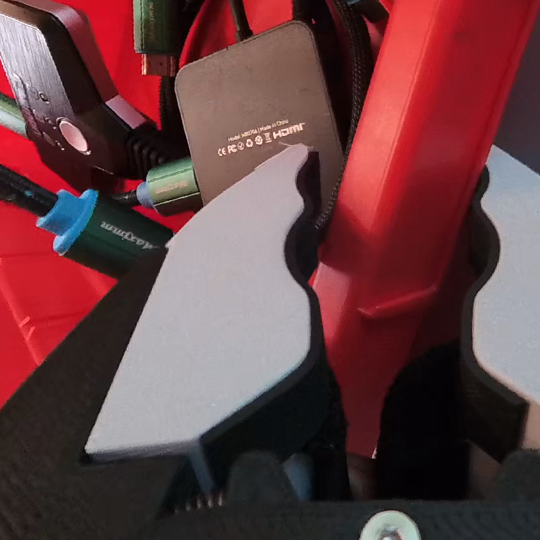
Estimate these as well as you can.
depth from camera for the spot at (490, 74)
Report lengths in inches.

Around 3.6 inches.

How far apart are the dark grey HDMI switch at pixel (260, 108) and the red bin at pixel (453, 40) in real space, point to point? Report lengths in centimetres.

Around 8.6 centimetres.

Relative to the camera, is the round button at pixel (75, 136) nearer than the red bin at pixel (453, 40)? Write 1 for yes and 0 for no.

0

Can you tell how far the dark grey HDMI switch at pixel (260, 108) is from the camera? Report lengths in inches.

Around 6.4 inches.

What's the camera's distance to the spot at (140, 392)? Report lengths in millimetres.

Around 77 millimetres.

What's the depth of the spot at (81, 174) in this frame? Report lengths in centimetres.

Around 22.9 centimetres.

